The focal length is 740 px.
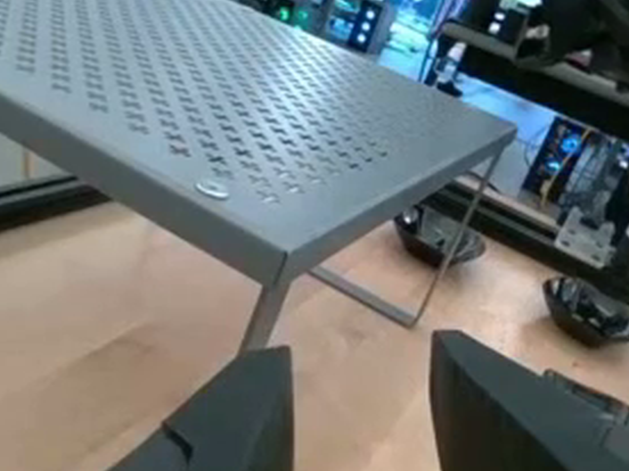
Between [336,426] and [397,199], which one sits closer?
[397,199]

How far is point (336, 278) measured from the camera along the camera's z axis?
537 millimetres

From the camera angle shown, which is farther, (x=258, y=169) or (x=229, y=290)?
(x=229, y=290)

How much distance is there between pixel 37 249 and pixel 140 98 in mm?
218

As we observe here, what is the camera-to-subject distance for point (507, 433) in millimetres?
77

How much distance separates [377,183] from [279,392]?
17.1 centimetres

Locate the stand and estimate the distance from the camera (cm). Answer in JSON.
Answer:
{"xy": [142, 83], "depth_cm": 26.3}

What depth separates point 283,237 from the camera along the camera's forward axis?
18.6 centimetres

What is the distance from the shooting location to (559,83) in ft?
3.695

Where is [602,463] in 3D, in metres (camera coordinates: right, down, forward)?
(0.025, 0.020, 0.066)

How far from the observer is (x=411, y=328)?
50.4 cm

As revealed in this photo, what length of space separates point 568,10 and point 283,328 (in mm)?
352

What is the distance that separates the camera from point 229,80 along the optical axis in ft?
1.000

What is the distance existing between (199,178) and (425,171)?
0.108 meters

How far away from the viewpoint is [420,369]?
45.4cm

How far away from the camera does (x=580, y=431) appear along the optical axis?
72mm

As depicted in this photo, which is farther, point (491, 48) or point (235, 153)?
point (491, 48)

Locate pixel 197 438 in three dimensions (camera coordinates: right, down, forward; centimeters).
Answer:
(-1.2, 2.0, 7.2)
